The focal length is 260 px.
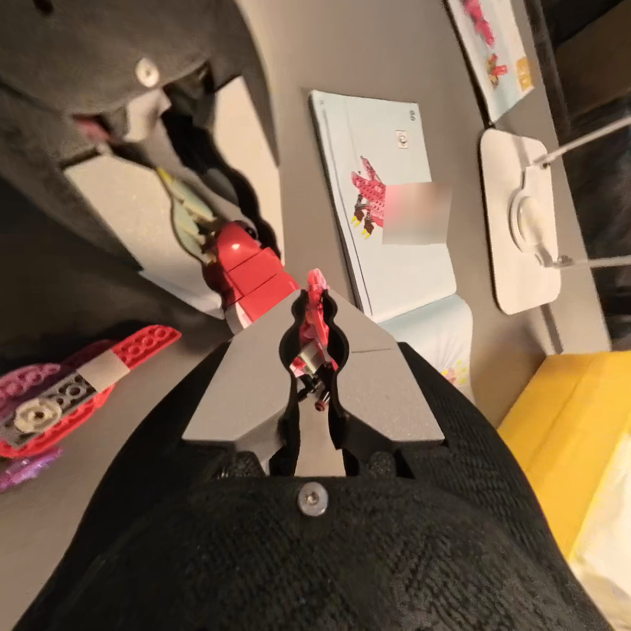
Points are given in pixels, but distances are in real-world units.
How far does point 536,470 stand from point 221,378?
328 millimetres

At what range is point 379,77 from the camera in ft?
0.805

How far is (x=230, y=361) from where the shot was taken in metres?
0.088

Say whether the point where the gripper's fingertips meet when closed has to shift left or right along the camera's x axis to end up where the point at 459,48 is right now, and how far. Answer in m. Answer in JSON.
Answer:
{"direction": "right", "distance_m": 0.162}

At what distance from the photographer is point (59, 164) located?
0.082 metres

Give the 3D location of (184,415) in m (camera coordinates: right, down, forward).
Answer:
(-0.035, 0.027, 0.070)

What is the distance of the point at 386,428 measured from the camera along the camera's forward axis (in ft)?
0.218

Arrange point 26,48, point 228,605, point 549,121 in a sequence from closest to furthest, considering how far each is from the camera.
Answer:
point 228,605
point 26,48
point 549,121

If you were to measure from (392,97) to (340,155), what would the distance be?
95 mm

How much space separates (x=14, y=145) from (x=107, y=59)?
1.40 inches

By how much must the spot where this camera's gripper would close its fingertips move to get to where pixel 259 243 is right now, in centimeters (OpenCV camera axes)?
(-3.4, -3.1, 1.0)

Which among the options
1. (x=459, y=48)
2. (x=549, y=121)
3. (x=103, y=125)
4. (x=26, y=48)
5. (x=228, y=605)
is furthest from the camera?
(x=549, y=121)

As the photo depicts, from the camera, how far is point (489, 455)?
61mm

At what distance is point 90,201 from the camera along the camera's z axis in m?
0.090

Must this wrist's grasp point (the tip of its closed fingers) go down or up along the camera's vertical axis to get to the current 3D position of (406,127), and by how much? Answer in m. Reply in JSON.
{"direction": "up", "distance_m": 0.170}

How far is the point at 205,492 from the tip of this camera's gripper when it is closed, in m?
0.115

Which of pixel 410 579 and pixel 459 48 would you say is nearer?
pixel 410 579

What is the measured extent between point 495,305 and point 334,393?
33.4cm

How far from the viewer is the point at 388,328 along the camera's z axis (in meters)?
0.238

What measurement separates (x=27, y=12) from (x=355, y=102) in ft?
0.743

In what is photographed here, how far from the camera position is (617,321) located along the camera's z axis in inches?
87.06

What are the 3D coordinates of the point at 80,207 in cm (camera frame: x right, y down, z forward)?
(-7.9, -3.6, 8.9)

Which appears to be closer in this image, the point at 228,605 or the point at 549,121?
the point at 228,605

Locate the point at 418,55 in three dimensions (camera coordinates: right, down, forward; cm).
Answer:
(10.4, -26.3, 26.8)

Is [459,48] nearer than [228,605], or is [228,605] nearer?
[228,605]

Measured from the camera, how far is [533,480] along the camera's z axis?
0.251m
